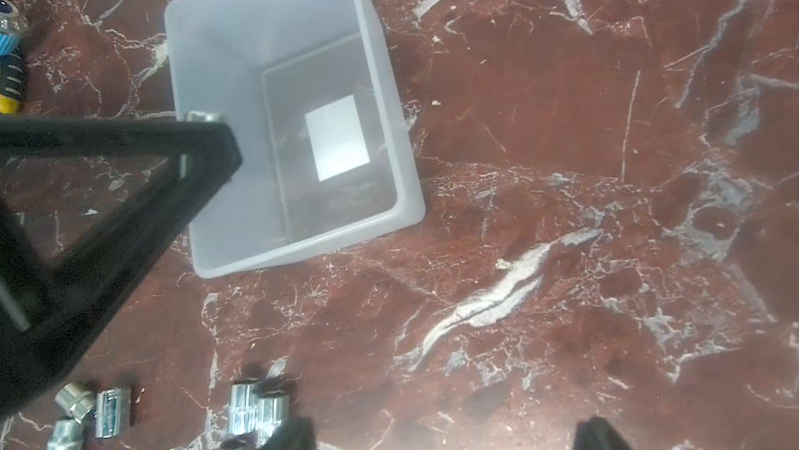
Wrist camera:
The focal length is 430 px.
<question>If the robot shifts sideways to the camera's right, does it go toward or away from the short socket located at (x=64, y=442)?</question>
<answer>Away from.</answer>
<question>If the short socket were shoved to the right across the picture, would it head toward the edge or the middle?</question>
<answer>The middle.</answer>
